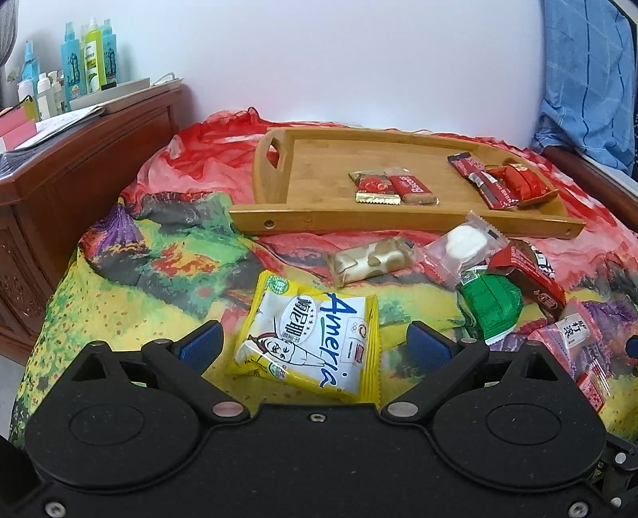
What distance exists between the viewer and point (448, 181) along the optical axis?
325mm

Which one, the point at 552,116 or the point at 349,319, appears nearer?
the point at 349,319

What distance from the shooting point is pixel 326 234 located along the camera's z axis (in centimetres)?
23.9

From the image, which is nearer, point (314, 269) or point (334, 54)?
point (314, 269)

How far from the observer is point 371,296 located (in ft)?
0.611

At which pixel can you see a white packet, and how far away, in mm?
(465, 245), 206 mm

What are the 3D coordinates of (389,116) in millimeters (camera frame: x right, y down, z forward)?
(176, -329, 658)

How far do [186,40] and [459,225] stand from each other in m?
0.694

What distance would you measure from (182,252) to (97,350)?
165 millimetres

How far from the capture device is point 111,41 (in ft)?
1.384

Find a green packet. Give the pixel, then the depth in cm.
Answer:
[491, 305], 17.2 cm

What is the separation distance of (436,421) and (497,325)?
5.66 inches

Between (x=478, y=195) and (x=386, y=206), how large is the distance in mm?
148

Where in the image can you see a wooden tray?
(315, 163)

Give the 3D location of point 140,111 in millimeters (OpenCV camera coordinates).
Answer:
(-293, -231, 388)

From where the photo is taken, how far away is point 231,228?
0.233 m

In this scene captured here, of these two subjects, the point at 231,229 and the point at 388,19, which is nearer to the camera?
the point at 231,229

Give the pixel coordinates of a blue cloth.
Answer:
(586, 80)

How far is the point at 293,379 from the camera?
0.459 ft

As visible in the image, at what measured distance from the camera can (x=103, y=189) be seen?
1.078 feet

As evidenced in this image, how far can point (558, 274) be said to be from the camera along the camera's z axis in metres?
0.213

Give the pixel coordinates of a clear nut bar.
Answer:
[373,261]

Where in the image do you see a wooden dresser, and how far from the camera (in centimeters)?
(80, 167), 27.0 centimeters
